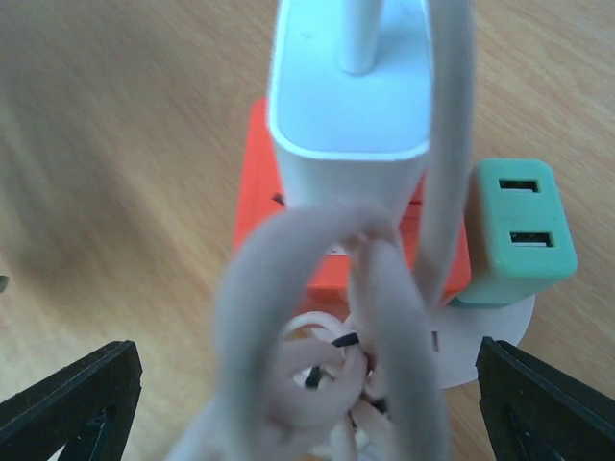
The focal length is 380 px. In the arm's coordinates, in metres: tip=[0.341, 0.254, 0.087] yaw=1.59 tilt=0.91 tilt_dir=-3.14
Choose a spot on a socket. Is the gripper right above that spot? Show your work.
Socket: at (459, 348)
Where the gripper would land: (304, 383)
Offset right in the picture ≈ 0.063 m
Offset up in the picture ≈ 0.012 m
Picture right, in the arm's axes = (cos(yaw), sin(yaw)) = (cos(1.59), sin(1.59)) = (-0.019, 1.000)
Picture up, in the arm's axes = (-sin(yaw), cos(yaw)) = (-1.000, -0.019)
Move = offset right × picture right + offset up × picture up = 0.063 × (-0.019, 1.000) + 0.012 × (-1.000, -0.019) = (-0.013, 0.063) m
Target = tip + move = (0.341, 0.254) + (-0.013, 0.063) = (0.328, 0.317) m
Distance to move = √((-0.013)² + 0.063²) = 0.064 m
Lined up (within 0.02 m)? 0.064 ≥ 0.02, so no
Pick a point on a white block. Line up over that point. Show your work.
White block: at (346, 86)
Where the gripper would land: (304, 383)
Offset right in the picture ≈ 0.005 m
Offset up in the picture ≈ 0.034 m
Picture right, in the arm's axes = (cos(yaw), sin(yaw)) = (cos(1.59), sin(1.59)) = (-0.019, 1.000)
Picture up, in the arm's axes = (-sin(yaw), cos(yaw)) = (-1.000, -0.019)
Move = offset right × picture right + offset up × picture up = 0.005 × (-0.019, 1.000) + 0.034 × (-1.000, -0.019) = (-0.034, 0.004) m
Target = tip + move = (0.341, 0.254) + (-0.034, 0.004) = (0.307, 0.258) m
Distance to move = √((-0.034)² + 0.004²) = 0.034 m
Lined up before the move (within 0.02 m)? 0.034 ≥ 0.02, so no
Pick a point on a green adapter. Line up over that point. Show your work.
Green adapter: at (519, 226)
Where the gripper would land: (304, 383)
Offset right in the picture ≈ 0.062 m
Offset up in the picture ≈ 0.037 m
Picture right, in the arm's axes = (cos(yaw), sin(yaw)) = (cos(1.59), sin(1.59)) = (-0.019, 1.000)
Picture up, in the arm's axes = (-sin(yaw), cos(yaw)) = (-1.000, -0.019)
Move = offset right × picture right + offset up × picture up = 0.062 × (-0.019, 1.000) + 0.037 × (-1.000, -0.019) = (-0.038, 0.061) m
Target = tip + move = (0.341, 0.254) + (-0.038, 0.061) = (0.303, 0.315) m
Distance to move = √((-0.038)² + 0.061²) = 0.072 m
Lined up before the move (within 0.02 m)? 0.072 ≥ 0.02, so no
